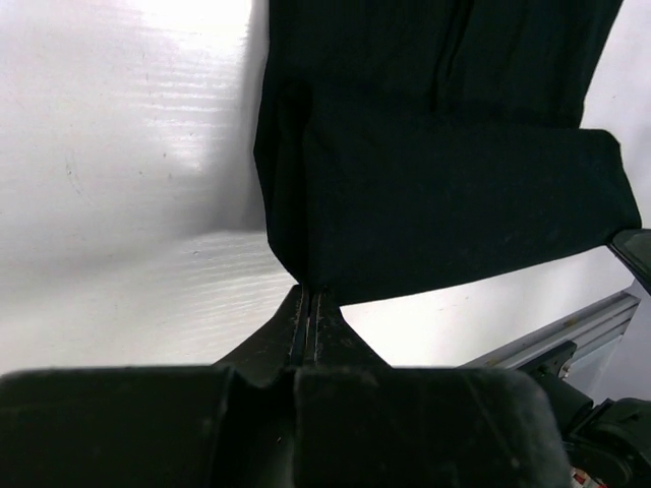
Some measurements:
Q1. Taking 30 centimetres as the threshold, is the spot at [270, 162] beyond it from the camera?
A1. no

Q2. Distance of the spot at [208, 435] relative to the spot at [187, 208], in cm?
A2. ~14.0 centimetres

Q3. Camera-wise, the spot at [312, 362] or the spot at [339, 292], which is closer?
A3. the spot at [312, 362]

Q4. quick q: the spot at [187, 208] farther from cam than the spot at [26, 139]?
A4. yes

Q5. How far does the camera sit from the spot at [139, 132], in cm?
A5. ~14.0 centimetres

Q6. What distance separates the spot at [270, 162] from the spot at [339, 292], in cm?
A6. ~6.5 centimetres

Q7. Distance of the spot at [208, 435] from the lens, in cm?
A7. ~3.3 centimetres

